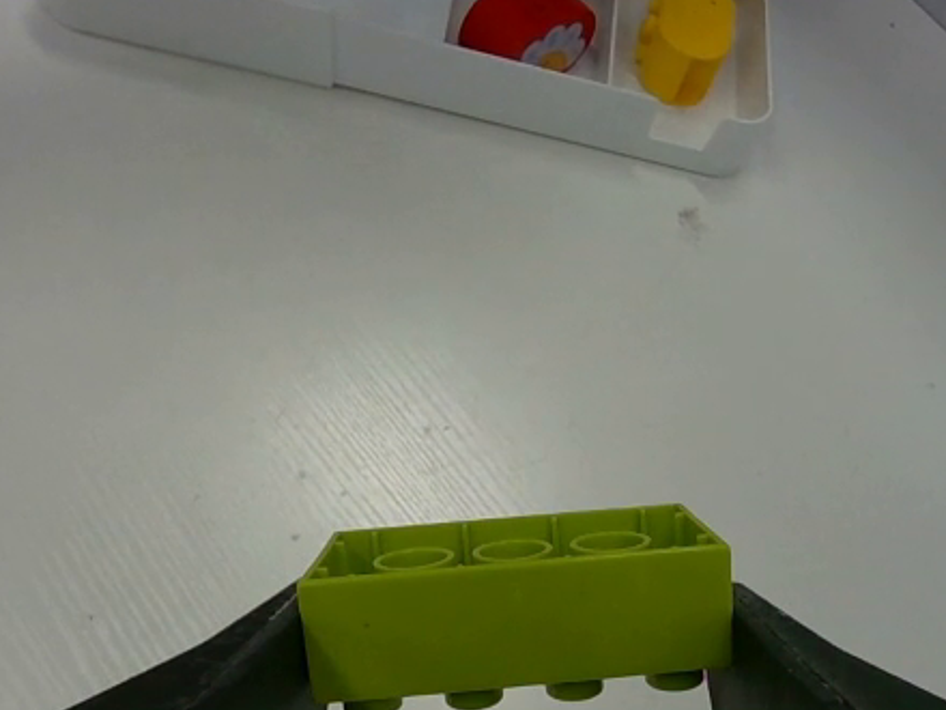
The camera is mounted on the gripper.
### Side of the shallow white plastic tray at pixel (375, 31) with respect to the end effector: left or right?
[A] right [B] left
B

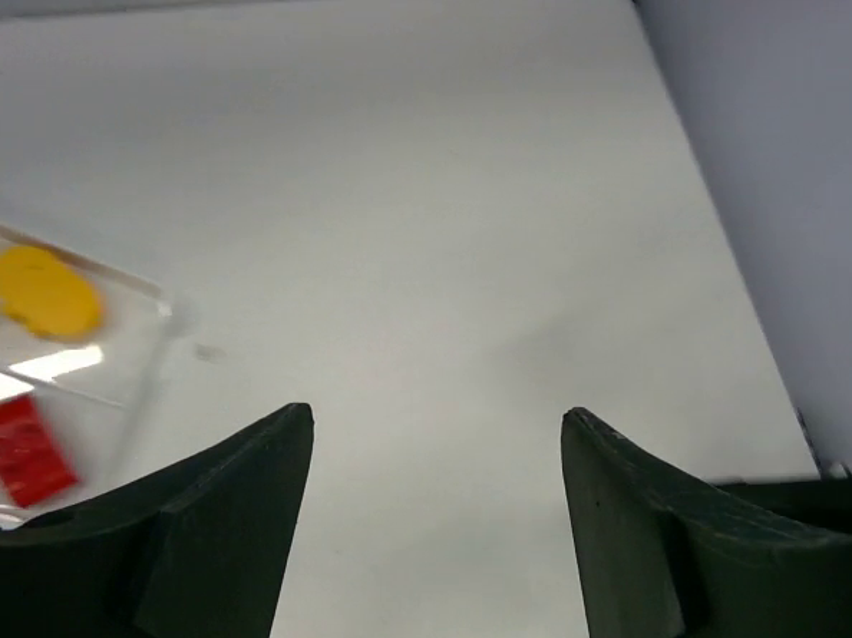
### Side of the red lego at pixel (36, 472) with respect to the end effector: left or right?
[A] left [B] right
A

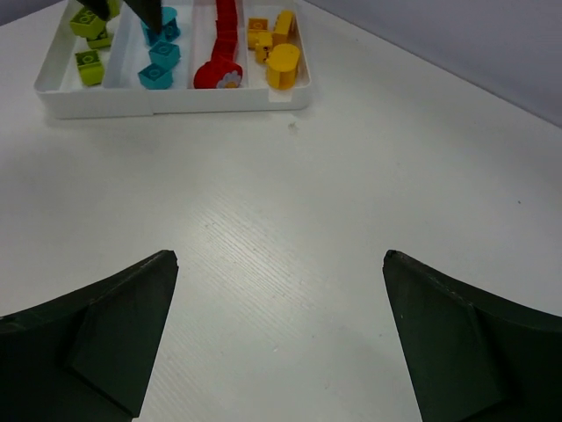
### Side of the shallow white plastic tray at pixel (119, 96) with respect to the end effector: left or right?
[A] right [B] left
B

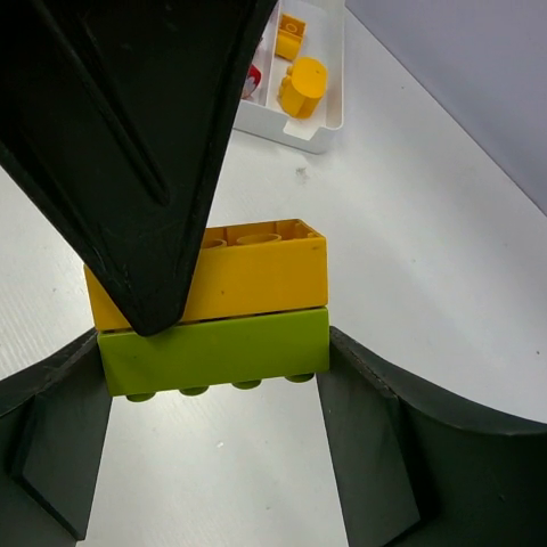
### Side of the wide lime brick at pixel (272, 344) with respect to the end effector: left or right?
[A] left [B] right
B

